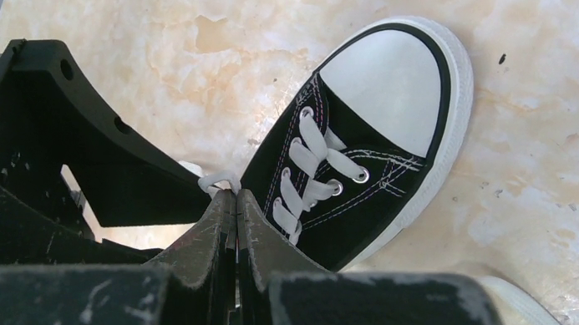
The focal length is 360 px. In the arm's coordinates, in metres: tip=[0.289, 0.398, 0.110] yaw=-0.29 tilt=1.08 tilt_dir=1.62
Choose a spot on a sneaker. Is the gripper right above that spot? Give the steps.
Sneaker: pixel (347, 170)
Spot straight below the gripper: (282, 195)
Gap right in the picture ~ 0.031 m
Gap up in the picture ~ 0.012 m
Picture right, in the arm's axes = (cos(yaw), sin(yaw)) = (cos(-0.29), sin(-0.29)) = (0.958, -0.286)
Picture up, in the arm's axes = (-sin(yaw), cos(yaw)) = (0.286, 0.958)
Move = gap right * picture right + gap up * picture up = 0.031 * (0.958, -0.286) + 0.012 * (0.286, 0.958) = (0.033, 0.003) m
Goal = tip + move = (0.289, 0.398) + (0.033, 0.003) = (0.322, 0.401) m
Length of the move = sqrt(0.033**2 + 0.003**2) = 0.033 m
Lined up (within 0.02 m)? 0.033 >= 0.02, so no
